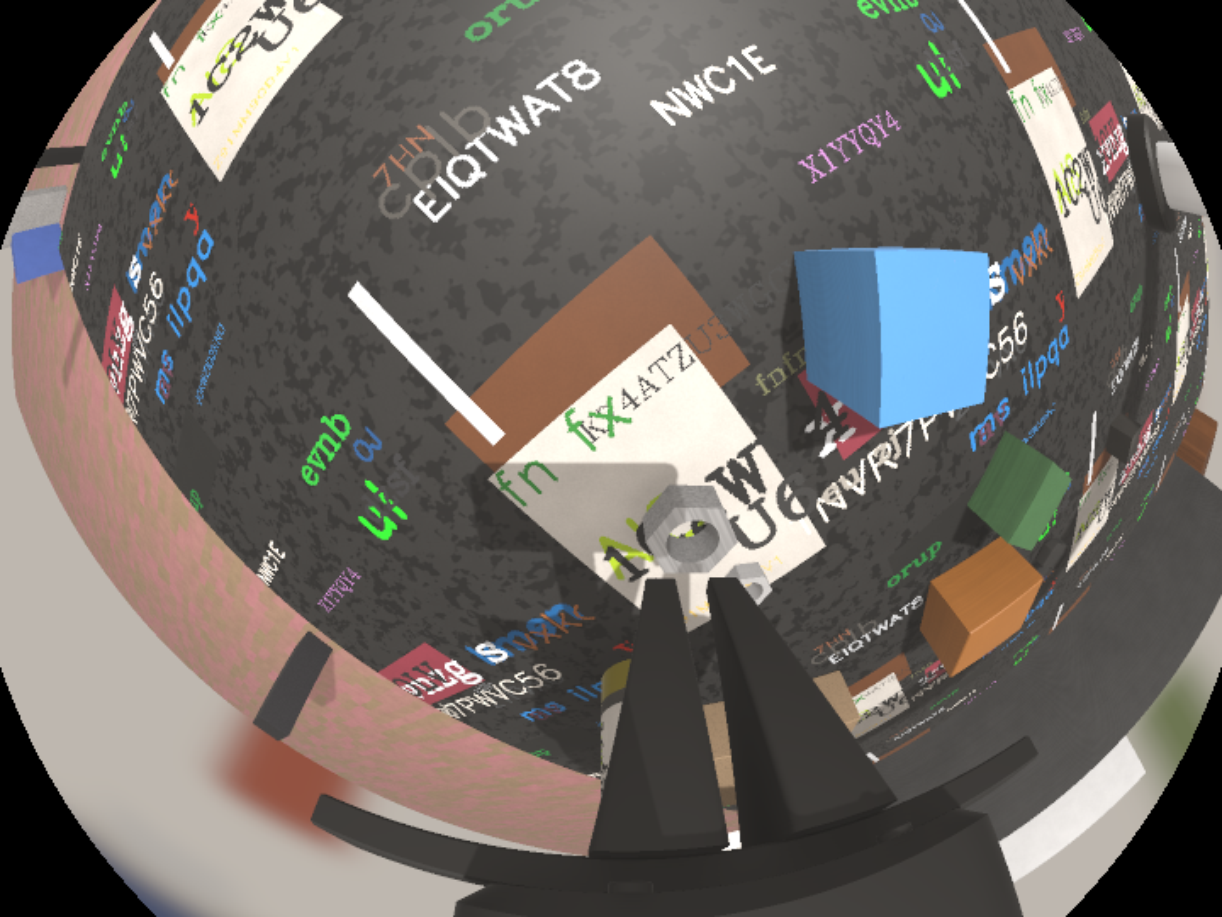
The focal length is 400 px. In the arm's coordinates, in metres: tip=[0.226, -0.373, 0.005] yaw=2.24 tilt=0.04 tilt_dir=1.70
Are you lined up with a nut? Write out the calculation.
Nut: at (695, 545)
Where the gripper would land: (670, 503)
Error right in the picture: about 0.009 m
Error up in the picture: about -0.012 m
Picture right, in the arm's axes = (cos(yaw), sin(yaw)) = (cos(2.24), sin(2.24)) = (-0.620, 0.784)
Picture up, in the arm's axes = (-sin(yaw), cos(yaw)) = (-0.784, -0.620)
Move = error right * picture right + error up * picture up = 0.009 * (-0.620, 0.784) + (-0.012) * (-0.784, -0.620) = (0.004, 0.014) m
Goal = tip + move = (0.226, -0.373) + (0.004, 0.014) = (0.230, -0.359) m
Distance to move = sqrt(0.004^2 + 0.014^2) = 0.015 m
Lined up (within 0.02 m)? 0.015 < 0.02, so yes
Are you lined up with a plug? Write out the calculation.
Plug: at (1049, 556)
Where the gripper would land: (670, 503)
Error right in the picture: about 0.278 m
Error up in the picture: about -0.045 m
Picture right, in the arm's axes = (cos(yaw), sin(yaw)) = (cos(2.24), sin(2.24)) = (-0.620, 0.784)
Picture up, in the arm's axes = (-sin(yaw), cos(yaw)) = (-0.784, -0.620)
Move = error right * picture right + error up * picture up = 0.278 * (-0.620, 0.784) + (-0.045) * (-0.784, -0.620) = (-0.137, 0.246) m
Goal = tip + move = (0.226, -0.373) + (-0.137, 0.246) = (0.089, -0.127) m
Distance to move = sqrt((-0.137)^2 + 0.246^2) = 0.282 m
Lined up (within 0.02 m)? 0.282 >= 0.02, so no
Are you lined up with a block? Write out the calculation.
Block: at (1019, 493)
Where the gripper would land: (670, 503)
Error right in the picture: about 0.153 m
Error up in the picture: about 0.016 m
Picture right, in the arm's axes = (cos(yaw), sin(yaw)) = (cos(2.24), sin(2.24)) = (-0.620, 0.784)
Picture up, in the arm's axes = (-sin(yaw), cos(yaw)) = (-0.784, -0.620)
Move = error right * picture right + error up * picture up = 0.153 * (-0.620, 0.784) + 0.016 * (-0.784, -0.620) = (-0.107, 0.110) m
Goal = tip + move = (0.226, -0.373) + (-0.107, 0.110) = (0.119, -0.263) m
Distance to move = sqrt((-0.107)^2 + 0.110^2) = 0.153 m
Lined up (within 0.02 m)? 0.153 >= 0.02, so no
